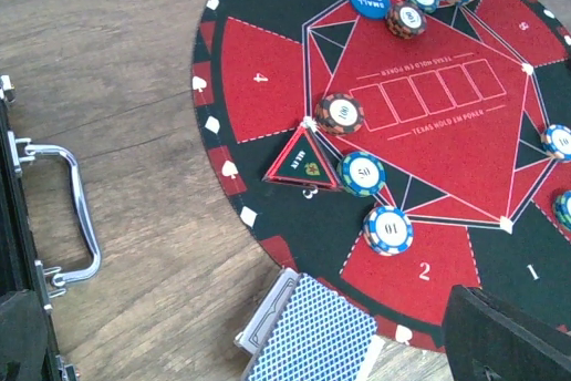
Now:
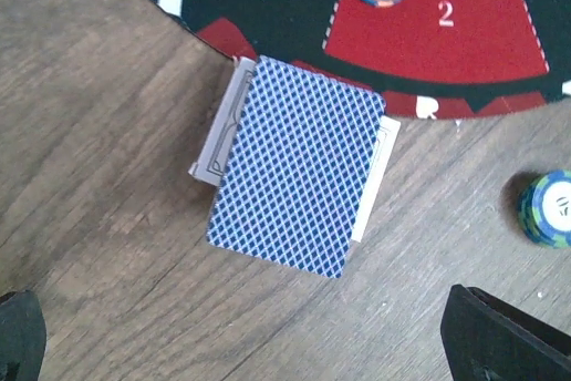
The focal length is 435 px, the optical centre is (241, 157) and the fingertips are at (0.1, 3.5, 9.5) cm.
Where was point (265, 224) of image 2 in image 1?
out of view
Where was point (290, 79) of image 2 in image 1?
[319, 293]
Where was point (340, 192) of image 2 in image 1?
out of view
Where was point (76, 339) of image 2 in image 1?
out of view
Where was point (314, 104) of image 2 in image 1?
[331, 314]
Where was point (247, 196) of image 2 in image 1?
[275, 367]
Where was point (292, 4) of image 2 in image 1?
[325, 239]
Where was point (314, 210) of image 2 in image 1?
out of view
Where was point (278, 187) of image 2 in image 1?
[297, 366]
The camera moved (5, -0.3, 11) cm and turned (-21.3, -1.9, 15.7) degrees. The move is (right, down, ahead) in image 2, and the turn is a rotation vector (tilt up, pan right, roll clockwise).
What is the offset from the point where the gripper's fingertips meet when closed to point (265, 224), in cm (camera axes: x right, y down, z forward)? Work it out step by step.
Same point in image 1: out of view, so can't triangulate
Depth: about 19.0 cm
Right of the camera = (x - centre x) * depth / focal length = (265 - 241) * 19.0 / 435 = 1.0 cm
Down from the camera = (y - centre y) * depth / focal length = (224 - 157) * 19.0 / 435 = 2.9 cm
Offset = (right, down, depth) - fingertips = (1.0, 2.9, 19.0) - (0.1, 3.5, 9.5) = (0.9, -0.6, 9.5) cm
Would closing now pinch that exact spot? no
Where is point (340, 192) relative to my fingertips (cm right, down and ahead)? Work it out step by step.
Same point in image 1: out of view, so can't triangulate
Depth: about 19.4 cm
Right of the camera = (x - centre x) * depth / focal length = (340 - 241) * 19.4 / 435 = 4.4 cm
Down from the camera = (y - centre y) * depth / focal length = (192 - 157) * 19.4 / 435 = 1.6 cm
Offset = (right, down, depth) - fingertips = (4.4, 1.6, 19.4) - (0.1, 3.5, 9.5) = (4.3, -1.9, 9.9) cm
Would closing now pinch that exact spot? no
